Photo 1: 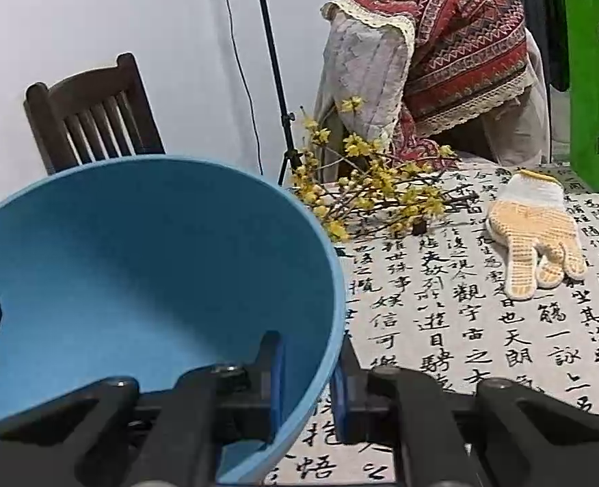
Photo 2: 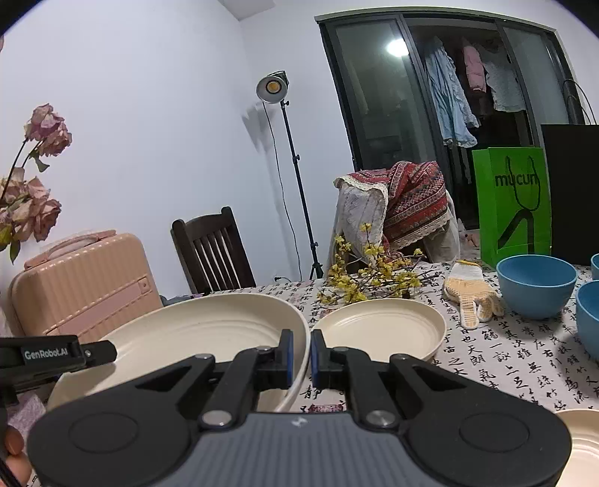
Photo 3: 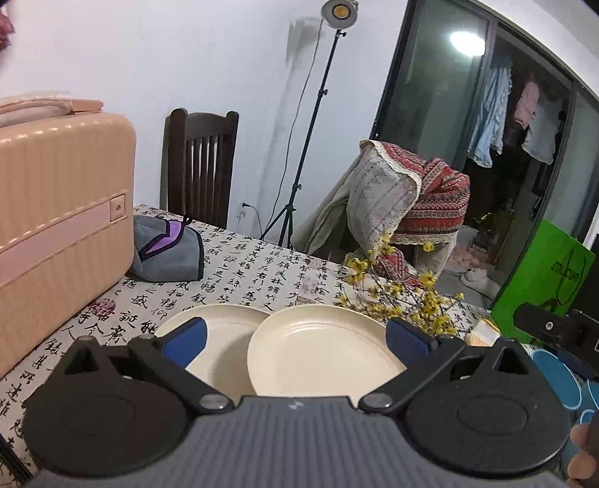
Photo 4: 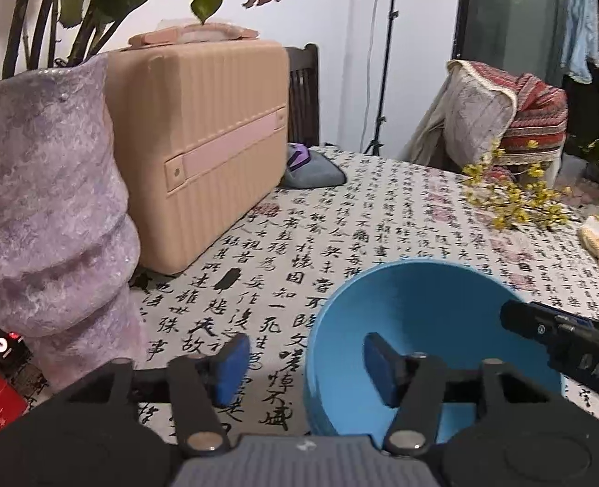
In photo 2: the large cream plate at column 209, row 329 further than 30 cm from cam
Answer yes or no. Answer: no
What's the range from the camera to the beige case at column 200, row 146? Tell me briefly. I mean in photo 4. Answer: Depth: 33.2 cm.
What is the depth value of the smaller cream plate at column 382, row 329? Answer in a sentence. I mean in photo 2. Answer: The depth is 42.1 cm.
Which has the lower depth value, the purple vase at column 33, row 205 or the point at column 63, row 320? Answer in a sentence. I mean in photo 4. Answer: That would be the purple vase at column 33, row 205.
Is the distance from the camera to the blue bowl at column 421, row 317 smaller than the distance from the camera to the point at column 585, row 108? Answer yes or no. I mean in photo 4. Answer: yes
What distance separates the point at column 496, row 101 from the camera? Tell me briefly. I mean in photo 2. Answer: 197.0 cm or so.
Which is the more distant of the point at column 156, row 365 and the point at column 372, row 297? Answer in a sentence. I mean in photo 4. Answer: The point at column 156, row 365 is the farther one.
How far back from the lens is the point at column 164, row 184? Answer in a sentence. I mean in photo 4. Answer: It's 29.5 cm away.
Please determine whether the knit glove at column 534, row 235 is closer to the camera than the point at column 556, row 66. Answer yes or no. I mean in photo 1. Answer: yes
